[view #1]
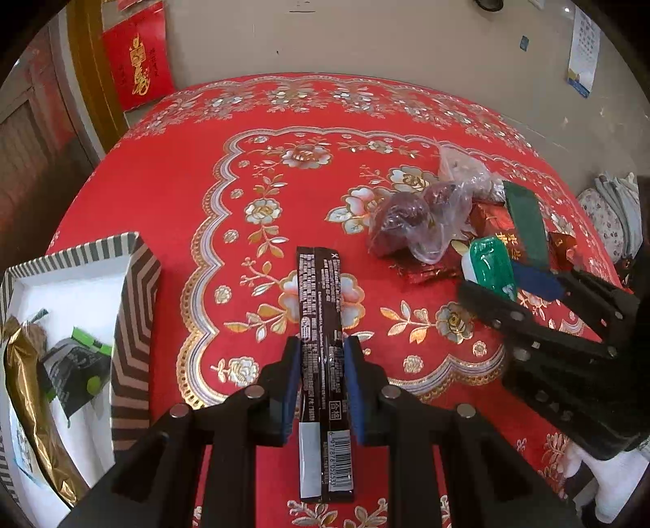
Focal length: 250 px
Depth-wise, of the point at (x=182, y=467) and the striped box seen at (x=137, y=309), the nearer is the point at (x=182, y=467).
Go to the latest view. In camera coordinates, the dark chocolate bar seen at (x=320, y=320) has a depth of 127 millimeters.
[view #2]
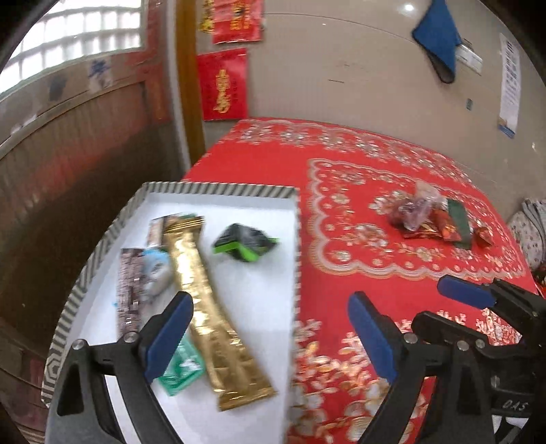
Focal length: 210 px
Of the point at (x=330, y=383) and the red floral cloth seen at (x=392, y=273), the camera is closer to the point at (x=330, y=383).
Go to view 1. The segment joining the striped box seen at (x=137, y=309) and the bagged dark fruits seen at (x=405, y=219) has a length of 153 millimeters.
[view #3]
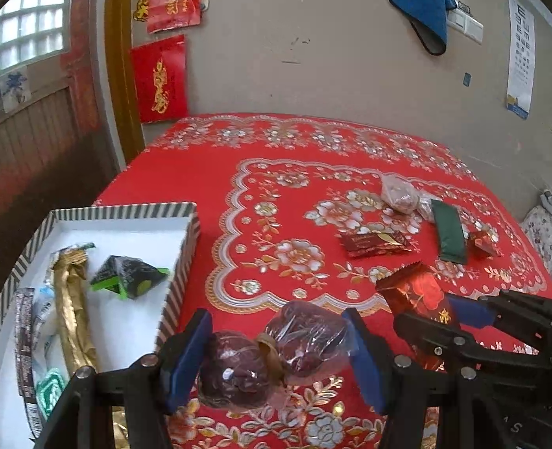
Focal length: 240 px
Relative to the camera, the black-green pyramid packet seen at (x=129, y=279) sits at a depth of 162 millimeters.
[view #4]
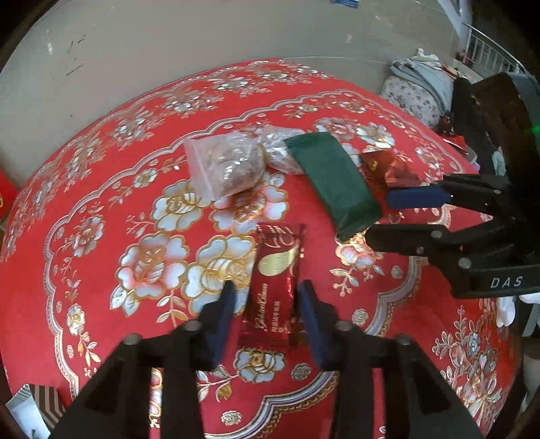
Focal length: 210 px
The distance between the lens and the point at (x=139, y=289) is 125 millimeters.
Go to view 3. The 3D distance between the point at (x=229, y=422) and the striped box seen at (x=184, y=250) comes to 143 millimeters.
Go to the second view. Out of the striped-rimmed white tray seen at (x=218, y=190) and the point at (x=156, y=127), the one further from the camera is the point at (x=156, y=127).
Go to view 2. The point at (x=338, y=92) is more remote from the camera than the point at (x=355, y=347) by 378 millimeters.
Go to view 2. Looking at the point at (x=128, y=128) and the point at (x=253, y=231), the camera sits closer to the point at (x=253, y=231).
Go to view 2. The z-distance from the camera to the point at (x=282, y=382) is 138 millimeters.
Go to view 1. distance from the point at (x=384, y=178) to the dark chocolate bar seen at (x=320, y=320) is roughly 150 millimeters
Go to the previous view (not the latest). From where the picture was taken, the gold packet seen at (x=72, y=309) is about 132 millimeters away.
